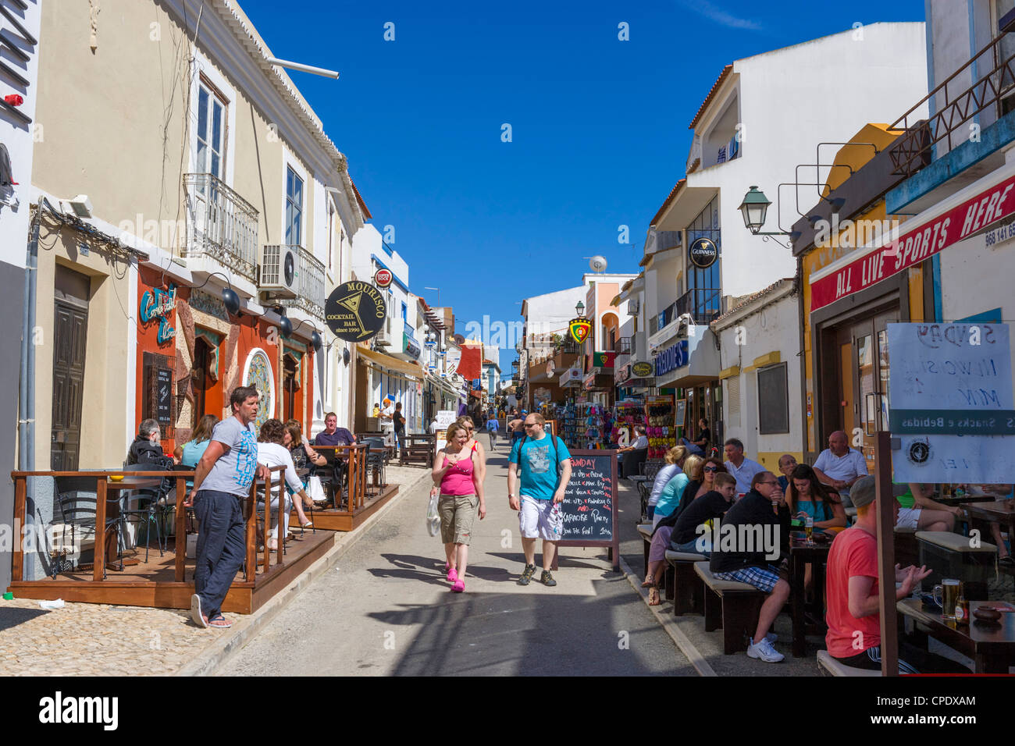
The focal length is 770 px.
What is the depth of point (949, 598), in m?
4.078
